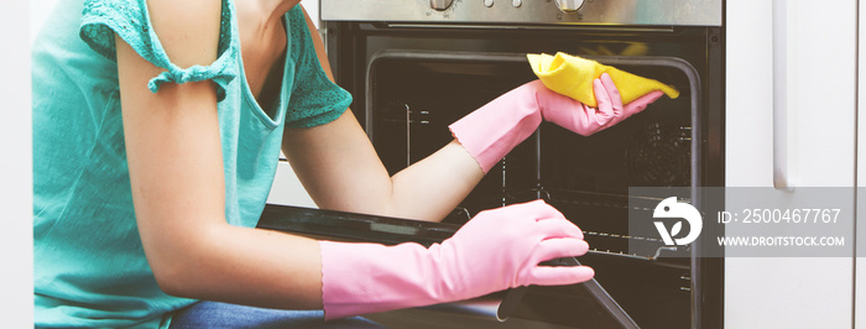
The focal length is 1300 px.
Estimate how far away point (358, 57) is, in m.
1.917
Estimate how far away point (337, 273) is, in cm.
136.1
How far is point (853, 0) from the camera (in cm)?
156.7
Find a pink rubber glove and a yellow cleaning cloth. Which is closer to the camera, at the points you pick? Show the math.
Pink rubber glove: at (454, 262), depth: about 138.9 cm
Yellow cleaning cloth: at (584, 76), depth: about 170.2 cm
Comparison: 138.9 < 170.2
Closer to the camera: pink rubber glove
